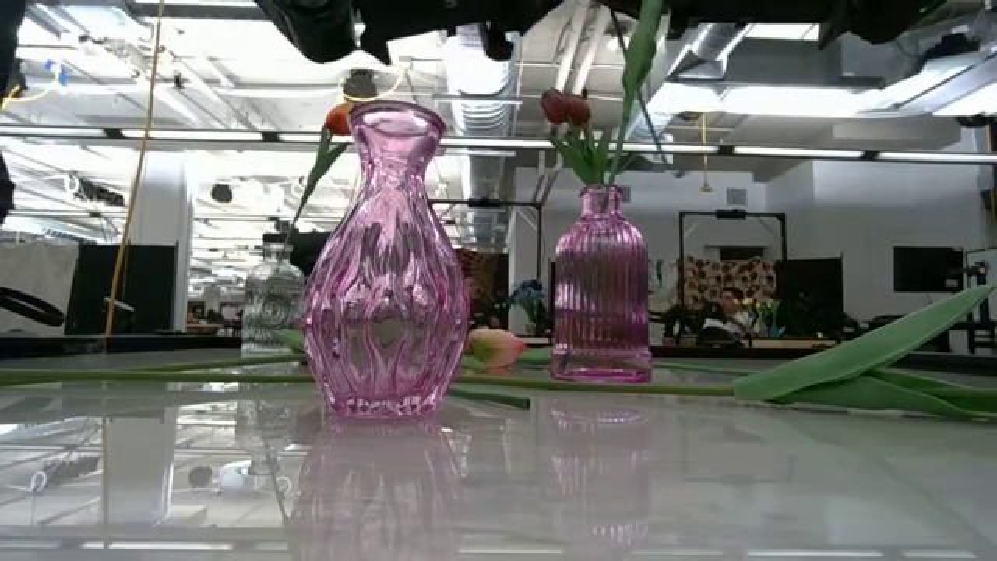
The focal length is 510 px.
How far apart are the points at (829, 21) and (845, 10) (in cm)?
1.2
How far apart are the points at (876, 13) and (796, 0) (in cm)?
6.3
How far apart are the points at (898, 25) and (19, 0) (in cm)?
71.0
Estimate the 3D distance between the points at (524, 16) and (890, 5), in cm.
29.8
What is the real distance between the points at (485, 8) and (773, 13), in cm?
24.4
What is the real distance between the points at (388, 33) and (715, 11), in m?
0.283
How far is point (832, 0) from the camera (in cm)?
40.3
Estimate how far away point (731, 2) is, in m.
0.424
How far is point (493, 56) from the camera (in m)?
0.546
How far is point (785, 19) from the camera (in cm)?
42.9
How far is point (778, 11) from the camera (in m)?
0.421
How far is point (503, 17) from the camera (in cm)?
49.1
